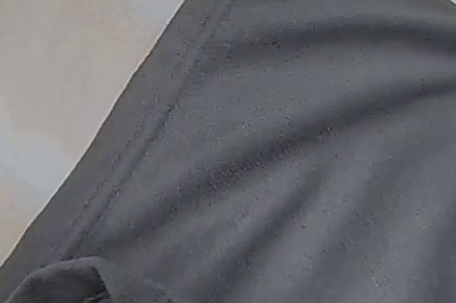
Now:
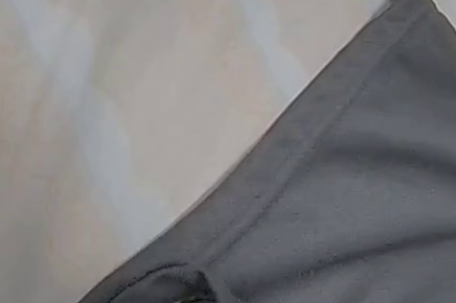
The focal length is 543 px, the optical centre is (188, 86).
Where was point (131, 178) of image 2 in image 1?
[15, 134]
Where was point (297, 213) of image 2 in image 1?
[206, 118]
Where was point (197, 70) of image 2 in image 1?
[55, 24]
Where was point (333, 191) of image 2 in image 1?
[242, 88]
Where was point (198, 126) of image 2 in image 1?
[72, 71]
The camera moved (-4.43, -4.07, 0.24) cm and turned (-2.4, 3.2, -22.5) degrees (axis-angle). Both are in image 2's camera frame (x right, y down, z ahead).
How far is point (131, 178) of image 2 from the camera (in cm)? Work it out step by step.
Match in image 1: (15, 134)
Lens distortion: small
With the camera's turn undone = (15, 134) rotated by (2.4, -3.2, 22.5) degrees = (-19, 35)
Disparity in x = -19 - 131 = -150 px
Pixels from centre = -19 - 188 = -207 px
Depth = (focal length * move right - pixels from centre * move ahead) / disparity = (543 * (-4.43) - (-207) * 0.24) / (-150) = (-2405.49 - (-49.68)) / (-150) = -2355.81 / (-150) = 15.7 cm
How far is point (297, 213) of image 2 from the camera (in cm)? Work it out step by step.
Match in image 1: (206, 118)
Lens distortion: small
With the camera's turn undone = (206, 118) rotated by (2.4, -3.2, 22.5) degrees = (167, 94)
Disparity in x = 167 - 297 = -130 px
Pixels from centre = 167 - 188 = -21 px
Depth = (focal length * move right - pixels from centre * move ahead) / disparity = (543 * (-4.43) - (-21) * 0.24) / (-130) = (-2405.49 - (-5.04)) / (-130) = -2400.45 / (-130) = 18.5 cm
